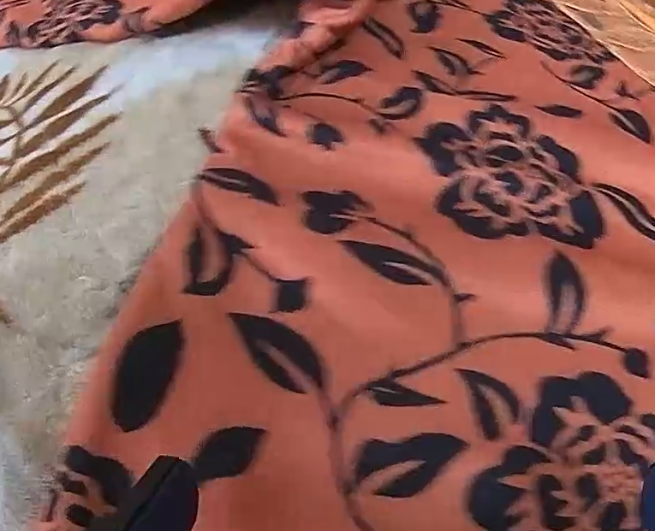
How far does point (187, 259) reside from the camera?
16.0cm

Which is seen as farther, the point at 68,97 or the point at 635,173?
the point at 68,97

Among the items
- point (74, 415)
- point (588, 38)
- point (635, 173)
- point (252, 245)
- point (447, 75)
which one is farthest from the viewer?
point (588, 38)

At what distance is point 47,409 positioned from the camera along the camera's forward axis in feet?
0.464

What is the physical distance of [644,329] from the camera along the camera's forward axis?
14.9 cm

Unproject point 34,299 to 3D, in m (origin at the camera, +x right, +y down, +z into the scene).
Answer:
(-0.103, 0.009, 0.163)

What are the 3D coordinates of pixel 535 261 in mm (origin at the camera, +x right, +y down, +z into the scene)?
(69, -2, 165)

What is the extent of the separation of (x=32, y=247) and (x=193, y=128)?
81 mm

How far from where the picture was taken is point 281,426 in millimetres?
135

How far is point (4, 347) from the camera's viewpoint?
15.1 cm

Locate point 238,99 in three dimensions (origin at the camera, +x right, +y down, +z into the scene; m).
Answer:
(-0.037, -0.066, 0.202)

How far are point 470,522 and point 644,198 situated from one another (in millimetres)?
149

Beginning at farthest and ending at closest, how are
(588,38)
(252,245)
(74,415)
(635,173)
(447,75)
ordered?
(588,38) > (447,75) > (635,173) > (252,245) > (74,415)

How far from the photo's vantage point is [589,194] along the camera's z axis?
18.6cm

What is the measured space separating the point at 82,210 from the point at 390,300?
122mm

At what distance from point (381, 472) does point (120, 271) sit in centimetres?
10.8

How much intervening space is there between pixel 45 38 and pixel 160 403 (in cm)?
24.8

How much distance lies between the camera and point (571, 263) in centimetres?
16.4

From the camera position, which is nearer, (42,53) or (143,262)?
(143,262)

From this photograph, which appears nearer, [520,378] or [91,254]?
[520,378]

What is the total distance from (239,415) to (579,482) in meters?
0.095

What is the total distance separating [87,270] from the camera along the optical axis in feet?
0.562

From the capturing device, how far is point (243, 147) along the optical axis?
7.47 inches
